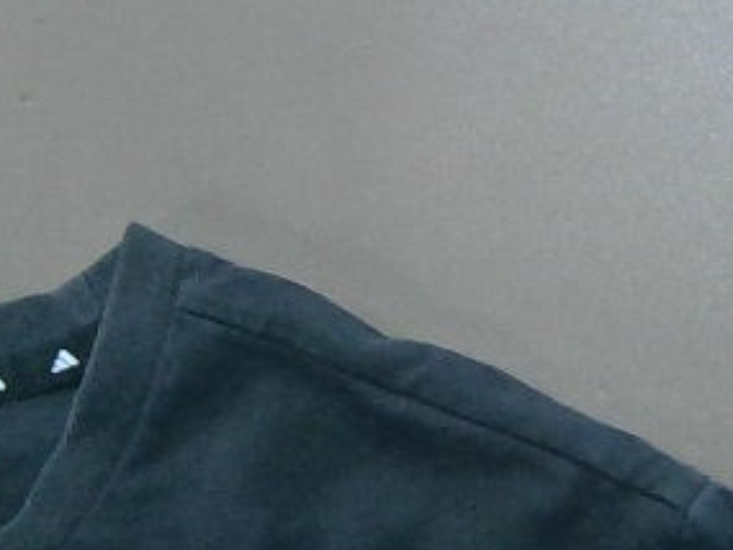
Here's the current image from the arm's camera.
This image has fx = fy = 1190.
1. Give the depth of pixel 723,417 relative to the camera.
around 0.255 m
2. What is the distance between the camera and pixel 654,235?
around 0.270 m
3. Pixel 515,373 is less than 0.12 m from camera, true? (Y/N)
N
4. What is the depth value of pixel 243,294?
around 0.283 m
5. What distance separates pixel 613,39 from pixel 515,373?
around 0.085 m
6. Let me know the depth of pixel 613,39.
around 0.286 m
